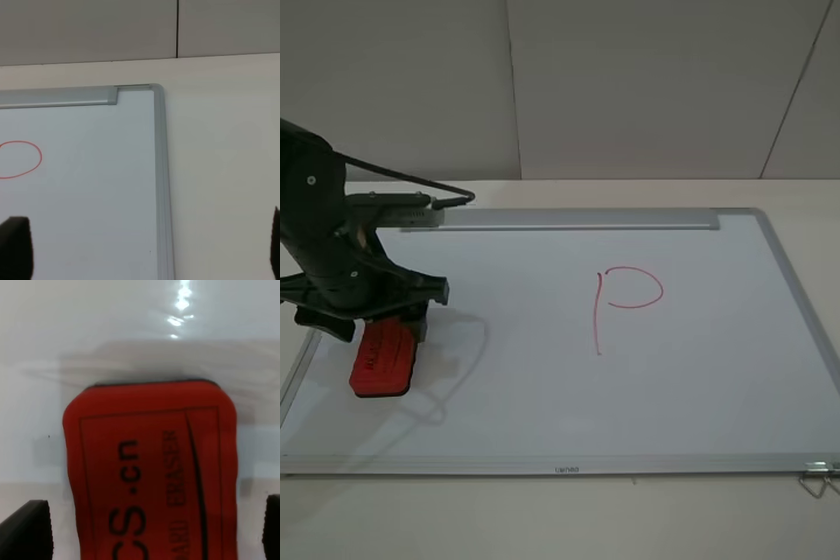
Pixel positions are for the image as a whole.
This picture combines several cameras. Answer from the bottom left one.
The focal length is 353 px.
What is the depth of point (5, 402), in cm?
13.7
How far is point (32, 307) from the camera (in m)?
0.13
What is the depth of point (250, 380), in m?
0.13
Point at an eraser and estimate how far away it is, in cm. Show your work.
Position in the image: (149, 472)
Endpoints: (67, 469), (237, 469)
Span in pixels = 237 - 67 = 170 px
Physical span ≈ 5.7 cm
Distance = focal length × physical span / span in pixels = 353 × 5.7 / 170 = 11.8 cm
